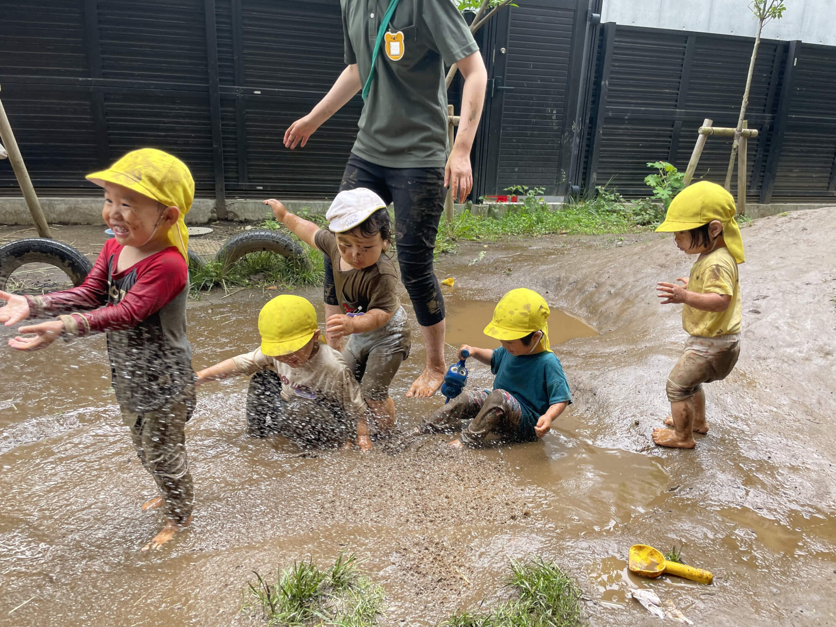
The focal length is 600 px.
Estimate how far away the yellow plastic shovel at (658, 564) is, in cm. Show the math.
Opposite edges: (629, 549), (711, 583)
True span ~ 30.5 cm
Apparent span = sqrt((711 - 629)**2 + (583 - 549)**2) = 89 px
Depth = focal length * true span / apparent span = 600 * 30.5 / 89 = 205.6 cm
